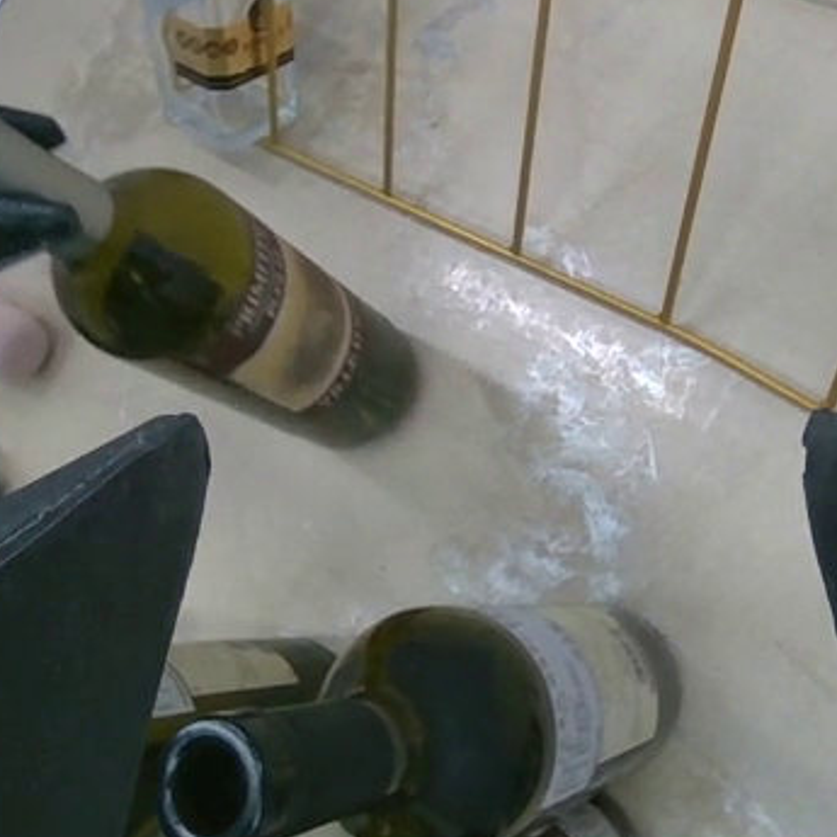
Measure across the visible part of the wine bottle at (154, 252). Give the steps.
Physical size ≈ 7.1 cm
Edge pixels: (111, 353), (187, 175)
Size in pixels = √((187 − 111)² + (353 − 175)²) = 194 px
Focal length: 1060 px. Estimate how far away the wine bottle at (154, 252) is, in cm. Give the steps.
Distance = focal length × physical size ÷ size in pixels = 1060 × 7.1 ÷ 194 = 38.8 cm
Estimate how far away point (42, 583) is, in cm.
9.6
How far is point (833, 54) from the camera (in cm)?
51.6
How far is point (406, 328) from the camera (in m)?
0.565
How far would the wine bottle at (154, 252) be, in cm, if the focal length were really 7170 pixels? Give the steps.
Distance = focal length × physical size ÷ size in pixels = 7170 × 7.1 ÷ 194 = 262.4 cm
